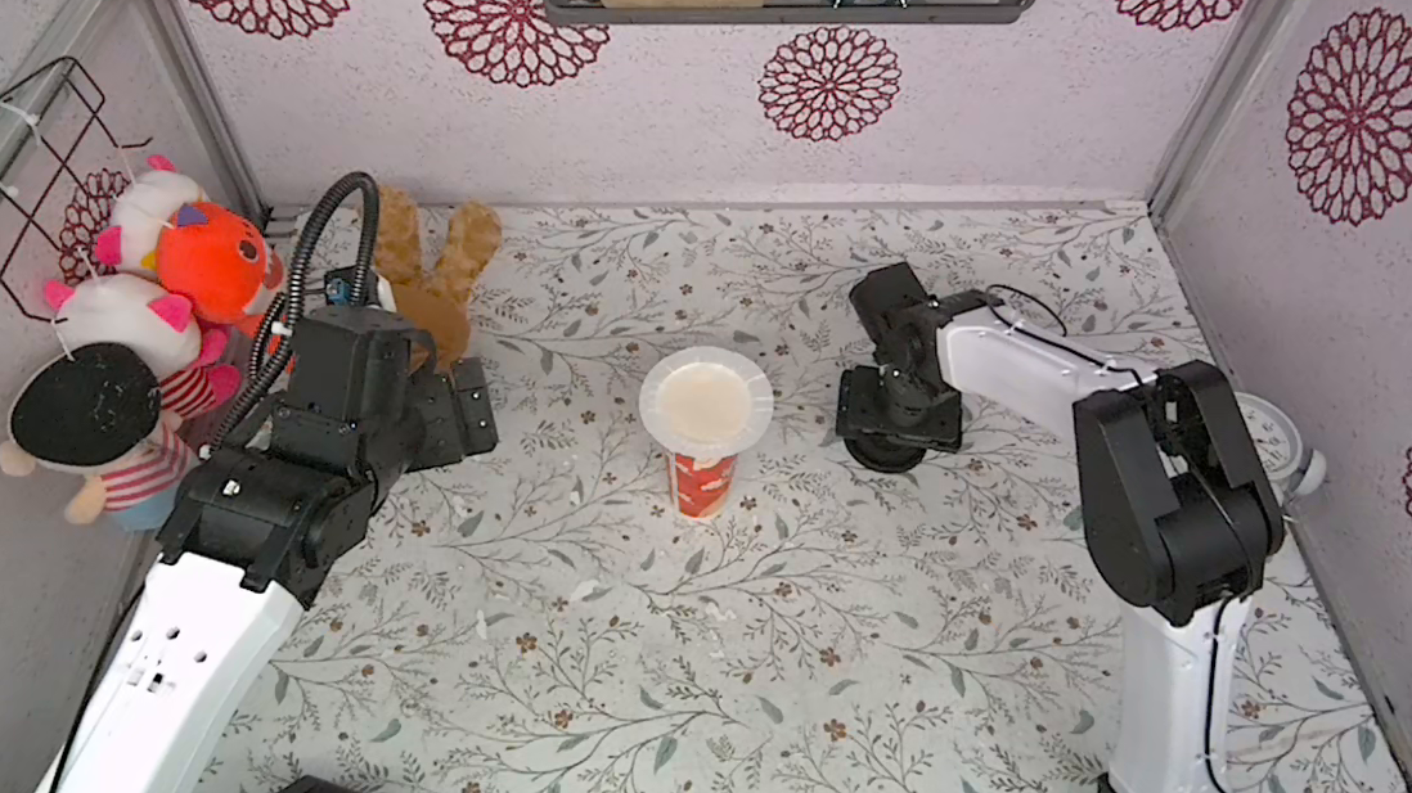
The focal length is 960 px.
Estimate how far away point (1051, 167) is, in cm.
123.9
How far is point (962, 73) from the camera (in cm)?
113.9
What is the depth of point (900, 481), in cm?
99.5
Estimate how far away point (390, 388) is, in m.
0.556
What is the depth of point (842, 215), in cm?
124.2
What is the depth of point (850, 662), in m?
0.875
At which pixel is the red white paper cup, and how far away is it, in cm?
(702, 489), 89.9 cm
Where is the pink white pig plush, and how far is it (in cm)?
(184, 355), 88.9 cm
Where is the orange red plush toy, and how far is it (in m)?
(203, 248), 0.888 m
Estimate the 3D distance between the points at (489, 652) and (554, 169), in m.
0.613
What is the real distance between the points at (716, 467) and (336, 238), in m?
0.625
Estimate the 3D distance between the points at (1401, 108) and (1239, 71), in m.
0.221
